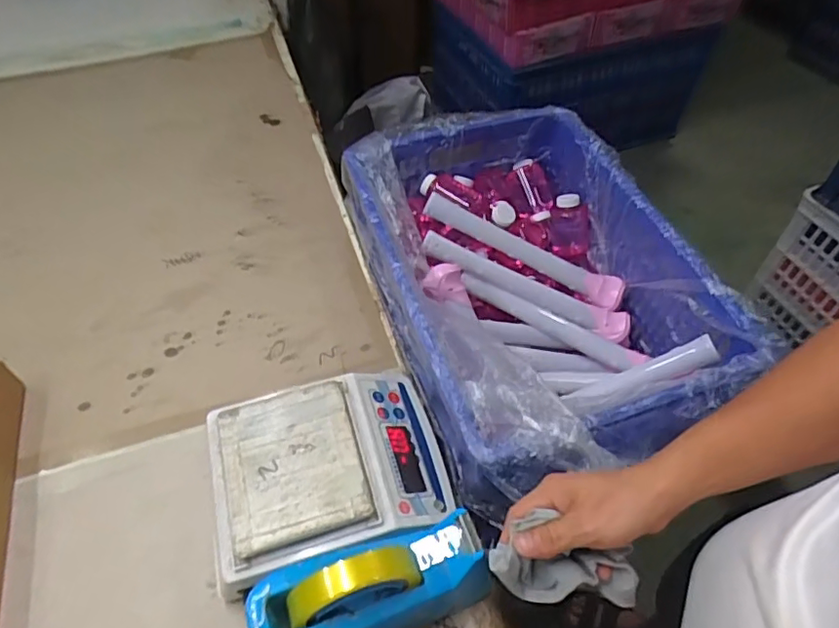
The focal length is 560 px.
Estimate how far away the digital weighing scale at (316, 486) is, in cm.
55.5
